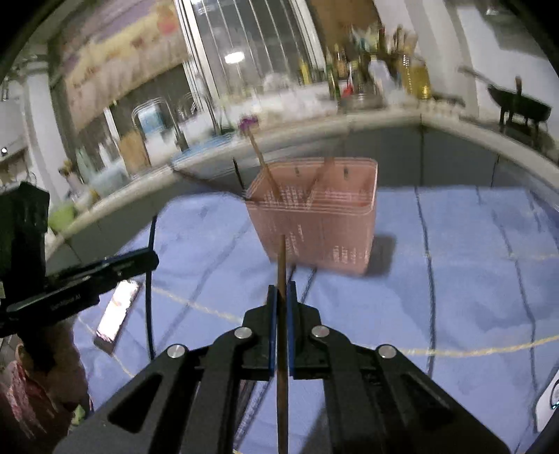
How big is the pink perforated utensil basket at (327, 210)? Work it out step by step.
True size ≈ 15.3 cm
Opposite edges: (308, 264), (313, 159)
Apparent size = √((313 - 308)² + (264 - 159)²) = 105 px
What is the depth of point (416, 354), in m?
0.165
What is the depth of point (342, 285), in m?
0.265
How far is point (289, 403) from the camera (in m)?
0.168
